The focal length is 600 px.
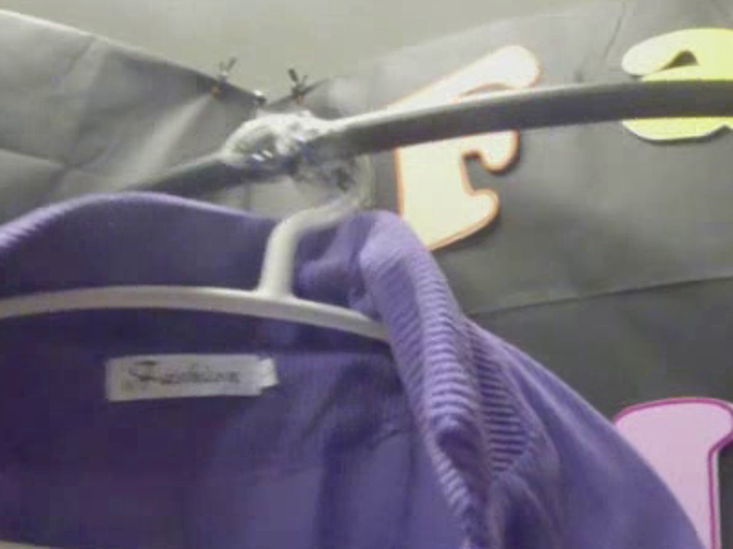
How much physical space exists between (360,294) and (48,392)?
0.364 ft

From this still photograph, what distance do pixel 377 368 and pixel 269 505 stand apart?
0.065 meters

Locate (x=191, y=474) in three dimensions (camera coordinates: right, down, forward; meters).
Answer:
(-0.059, 0.070, 0.175)

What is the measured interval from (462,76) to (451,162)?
193mm

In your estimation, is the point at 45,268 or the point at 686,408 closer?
the point at 45,268

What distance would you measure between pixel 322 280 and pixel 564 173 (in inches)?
20.88

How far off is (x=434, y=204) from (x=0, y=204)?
1.871 feet

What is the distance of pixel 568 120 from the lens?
20.1cm

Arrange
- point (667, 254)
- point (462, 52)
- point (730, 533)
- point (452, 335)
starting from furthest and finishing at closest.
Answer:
point (462, 52) → point (667, 254) → point (730, 533) → point (452, 335)

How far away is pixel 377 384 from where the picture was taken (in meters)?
0.201

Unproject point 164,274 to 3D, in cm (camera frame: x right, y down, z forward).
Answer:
(-6.9, -0.3, 19.5)

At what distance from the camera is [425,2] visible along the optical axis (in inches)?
45.99

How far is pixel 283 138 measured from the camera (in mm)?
225

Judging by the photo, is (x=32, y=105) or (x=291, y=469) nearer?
(x=291, y=469)

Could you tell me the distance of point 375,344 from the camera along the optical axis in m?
0.204

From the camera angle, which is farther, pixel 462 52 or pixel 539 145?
pixel 462 52

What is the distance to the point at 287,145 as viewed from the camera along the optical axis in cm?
22.4

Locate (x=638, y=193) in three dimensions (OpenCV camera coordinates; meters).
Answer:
(0.286, -0.114, 0.590)

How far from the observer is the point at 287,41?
1.317m

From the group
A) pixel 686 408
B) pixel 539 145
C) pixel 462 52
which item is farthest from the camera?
pixel 462 52

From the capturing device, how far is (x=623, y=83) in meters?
0.191

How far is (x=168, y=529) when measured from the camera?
161mm

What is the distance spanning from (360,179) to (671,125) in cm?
54.0
